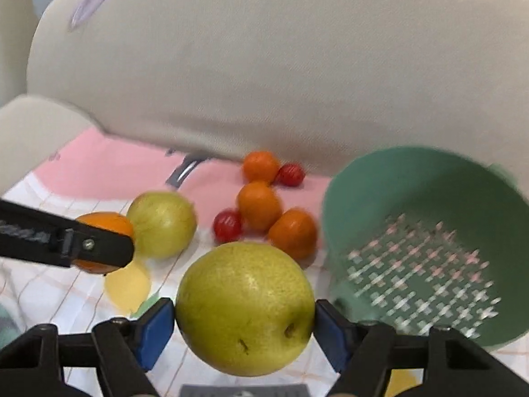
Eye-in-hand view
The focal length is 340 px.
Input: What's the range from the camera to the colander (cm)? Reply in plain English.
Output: The colander sits about 29.8 cm away.
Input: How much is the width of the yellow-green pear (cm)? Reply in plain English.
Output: About 5.3 cm across.
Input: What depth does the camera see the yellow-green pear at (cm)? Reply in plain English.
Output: I'd say 11.5 cm.
